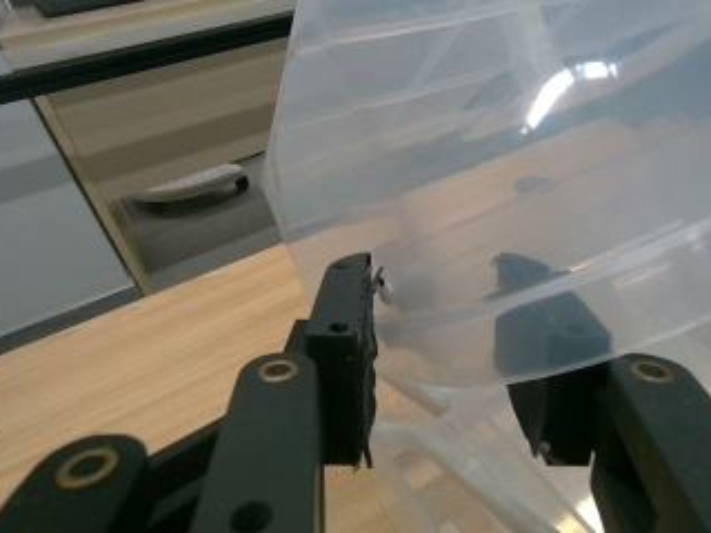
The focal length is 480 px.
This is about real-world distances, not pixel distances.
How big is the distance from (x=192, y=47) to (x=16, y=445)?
0.804 metres

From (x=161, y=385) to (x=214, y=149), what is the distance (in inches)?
44.51

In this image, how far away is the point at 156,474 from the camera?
6.4 centimetres

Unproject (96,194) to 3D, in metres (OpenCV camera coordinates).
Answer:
(-0.675, -0.189, 1.300)

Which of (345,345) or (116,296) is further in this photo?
(116,296)

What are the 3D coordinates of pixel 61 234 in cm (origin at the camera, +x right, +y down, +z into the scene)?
(-75.9, -8.3, 128.9)

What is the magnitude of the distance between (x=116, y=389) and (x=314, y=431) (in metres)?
0.373

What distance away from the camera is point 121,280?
1422 mm

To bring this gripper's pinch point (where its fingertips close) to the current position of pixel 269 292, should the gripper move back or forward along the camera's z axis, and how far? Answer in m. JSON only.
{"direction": "forward", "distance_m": 0.336}

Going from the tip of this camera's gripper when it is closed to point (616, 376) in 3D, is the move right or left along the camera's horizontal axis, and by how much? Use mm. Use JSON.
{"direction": "right", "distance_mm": 22}

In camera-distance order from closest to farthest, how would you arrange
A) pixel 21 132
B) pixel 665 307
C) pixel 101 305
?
pixel 665 307, pixel 21 132, pixel 101 305

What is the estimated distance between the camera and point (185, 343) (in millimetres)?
411

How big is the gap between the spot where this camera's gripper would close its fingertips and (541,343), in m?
0.037

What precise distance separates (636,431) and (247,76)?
4.707 ft

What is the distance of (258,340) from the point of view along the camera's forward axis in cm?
39.9

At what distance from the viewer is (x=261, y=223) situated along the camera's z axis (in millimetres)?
1766

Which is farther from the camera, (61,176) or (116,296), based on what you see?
(116,296)

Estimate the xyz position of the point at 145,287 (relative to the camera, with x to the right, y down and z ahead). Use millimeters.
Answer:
(-618, 62, 1464)

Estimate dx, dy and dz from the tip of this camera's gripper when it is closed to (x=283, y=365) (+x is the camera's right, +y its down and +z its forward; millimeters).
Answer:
(-28, 8, -37)

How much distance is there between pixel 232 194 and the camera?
197.8 cm

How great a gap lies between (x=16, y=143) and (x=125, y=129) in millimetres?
233

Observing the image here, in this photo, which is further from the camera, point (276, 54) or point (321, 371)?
point (276, 54)

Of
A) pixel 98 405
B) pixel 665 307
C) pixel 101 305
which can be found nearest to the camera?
pixel 665 307

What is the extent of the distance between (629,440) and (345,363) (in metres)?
0.043

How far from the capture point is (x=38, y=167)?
1197mm

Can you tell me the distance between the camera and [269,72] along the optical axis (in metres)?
1.368

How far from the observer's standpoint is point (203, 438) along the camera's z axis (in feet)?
0.228
